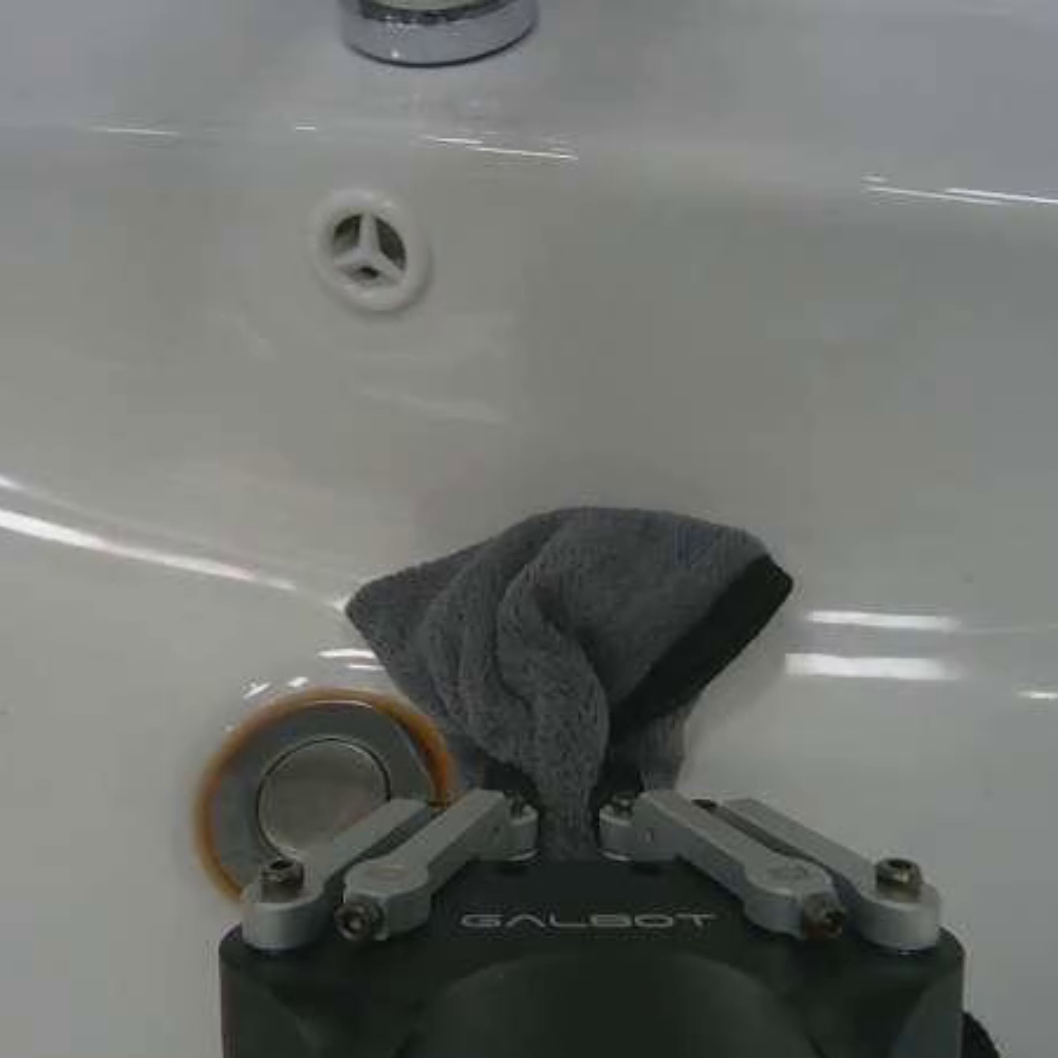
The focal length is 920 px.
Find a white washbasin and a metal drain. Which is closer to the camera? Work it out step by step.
White washbasin: at (889, 288), depth ≈ 20.1 cm
Metal drain: at (367, 248), depth ≈ 22.5 cm
Comparison: 20.1 < 22.5
Answer: white washbasin
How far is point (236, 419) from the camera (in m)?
0.262
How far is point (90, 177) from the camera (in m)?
0.232
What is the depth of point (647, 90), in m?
0.212
